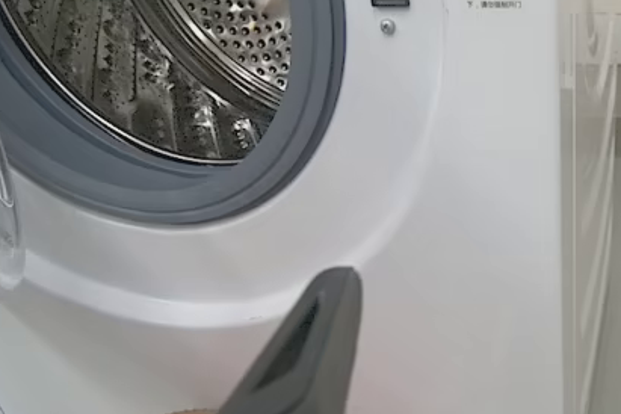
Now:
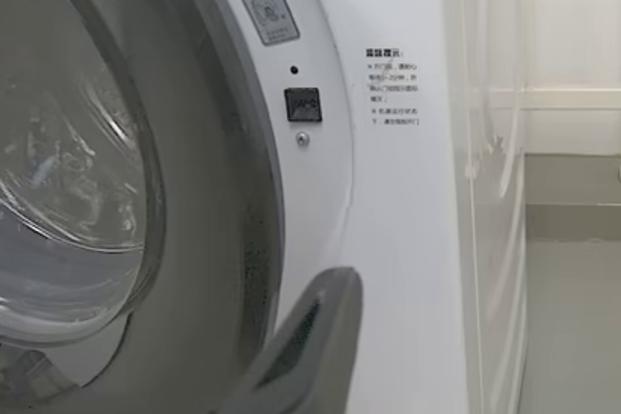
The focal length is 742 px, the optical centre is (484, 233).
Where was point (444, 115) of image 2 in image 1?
out of view
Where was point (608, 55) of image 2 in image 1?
out of view
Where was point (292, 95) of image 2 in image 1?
out of view
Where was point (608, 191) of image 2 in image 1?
out of view
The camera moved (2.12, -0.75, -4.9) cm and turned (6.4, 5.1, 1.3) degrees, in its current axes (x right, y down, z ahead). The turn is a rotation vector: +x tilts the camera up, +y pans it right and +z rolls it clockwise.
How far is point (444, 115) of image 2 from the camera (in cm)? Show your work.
Match in image 1: out of view, so can't triangulate
Estimated depth ≈ 43.8 cm
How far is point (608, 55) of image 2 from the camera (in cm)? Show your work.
Match in image 1: out of view, so can't triangulate
Estimated depth ≈ 140.9 cm
